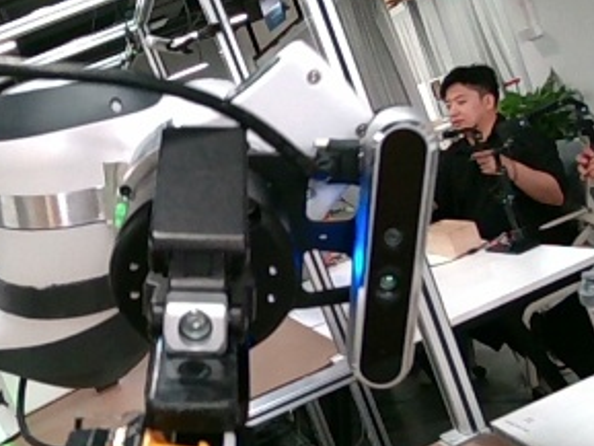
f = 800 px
Input: What's the depth of the surface at [126, 99] in this frame in cm?
Output: I'd estimate 38.2 cm.
Input: Looking at this photo, what's the depth of the surface at [317, 346] in cm?
Output: The camera is 220.0 cm from the surface at [317, 346].
Input: What is the distance between the surface at [426, 206] and the surface at [101, 114], measured point to point in cm?
Output: 15.7 cm or so.
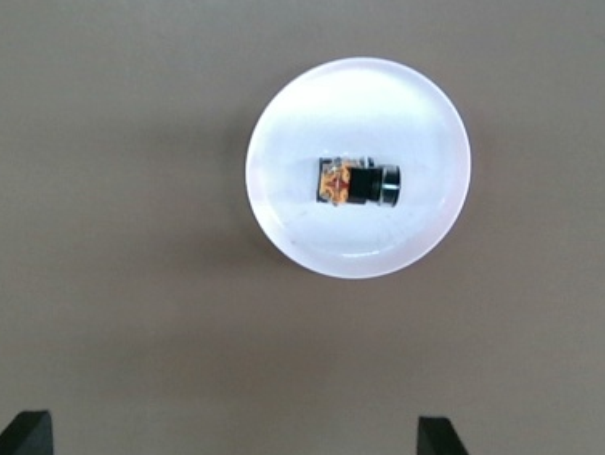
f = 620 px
Input: What's the depth of the surface at [45, 362] in this frame in cm?
Output: I'd estimate 56.7 cm.
Input: Looking at this photo, what's the depth of the surface at [352, 108] in cm?
Output: The camera is 50.8 cm from the surface at [352, 108].
Input: What is the distance between the surface at [142, 185] and the surface at [177, 97], measured point to point in cm?
Output: 8.1 cm or so.
